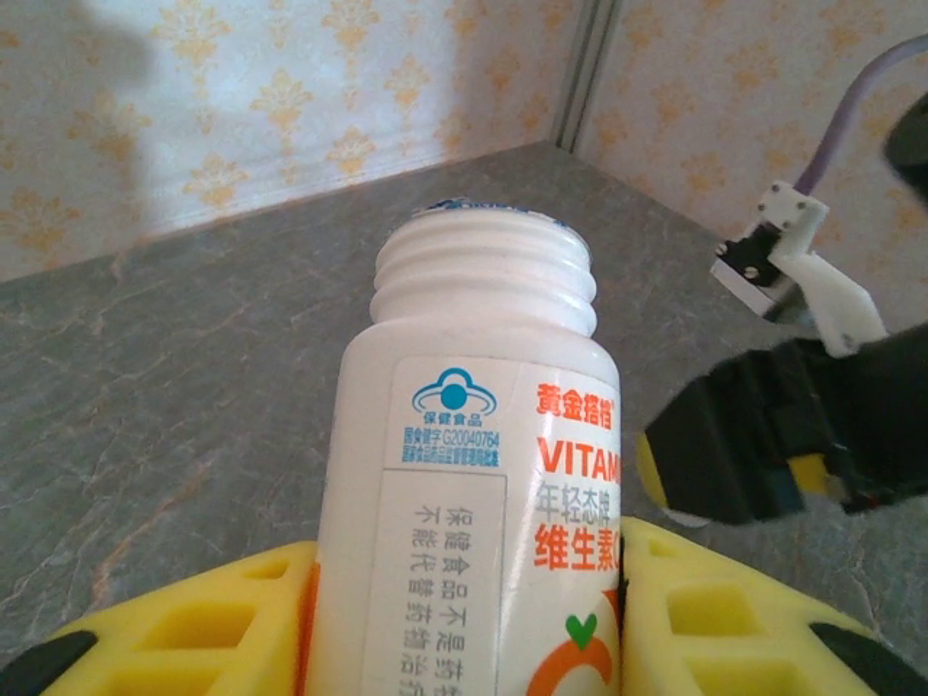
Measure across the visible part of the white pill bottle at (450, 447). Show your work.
Physical size ≈ 3.8 cm
Edge pixels: (331, 447), (618, 449)
Apparent size = √((618 - 331)² + (449 - 447)²) = 287 px
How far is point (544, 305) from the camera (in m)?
0.077
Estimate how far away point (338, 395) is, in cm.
7.9
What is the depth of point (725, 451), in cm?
21.9
